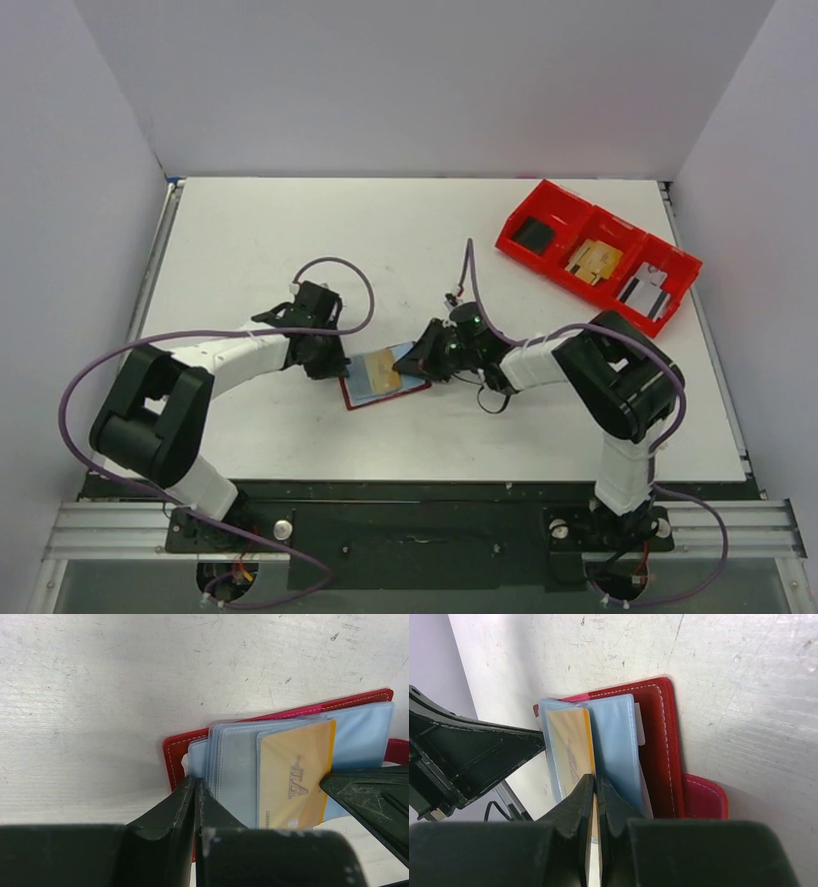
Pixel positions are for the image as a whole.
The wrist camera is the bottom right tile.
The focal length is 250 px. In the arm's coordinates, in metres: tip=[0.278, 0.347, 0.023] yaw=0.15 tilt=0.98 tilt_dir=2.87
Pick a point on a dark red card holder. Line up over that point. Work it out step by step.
Dark red card holder: at (659, 727)
Spot straight below the gripper: (613, 772)
Offset right in the picture ≈ 0.035 m
Offset up in the picture ≈ 0.045 m
Picture right, in the arm's axes = (cos(yaw), sin(yaw)) = (cos(0.15), sin(0.15)) = (0.989, 0.149)
Picture up, in the arm's axes = (-sin(yaw), cos(yaw)) = (-0.149, 0.989)
Move = offset right * picture right + offset up * picture up = 0.035 * (0.989, 0.149) + 0.045 * (-0.149, 0.989) = (0.028, 0.050) m
Goal = tip + move = (0.278, 0.347) + (0.028, 0.050) = (0.306, 0.397) m
Length of the move = sqrt(0.028^2 + 0.050^2) = 0.057 m
Lined up to begin with (within 0.02 m)? 0.057 >= 0.02, so no
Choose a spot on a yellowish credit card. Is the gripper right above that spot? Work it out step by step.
Yellowish credit card: at (571, 745)
Spot straight below the gripper: (613, 772)
Offset right in the picture ≈ -0.033 m
Offset up in the picture ≈ 0.009 m
Picture right, in the arm's axes = (cos(yaw), sin(yaw)) = (cos(0.15), sin(0.15)) = (0.989, 0.149)
Picture up, in the arm's axes = (-sin(yaw), cos(yaw)) = (-0.149, 0.989)
Move = offset right * picture right + offset up * picture up = -0.033 * (0.989, 0.149) + 0.009 * (-0.149, 0.989) = (-0.034, 0.004) m
Goal = tip + move = (0.278, 0.347) + (-0.034, 0.004) = (0.244, 0.351) m
Length of the move = sqrt((-0.034)^2 + 0.004^2) = 0.034 m
Lined up (within 0.02 m)? 0.034 >= 0.02, so no
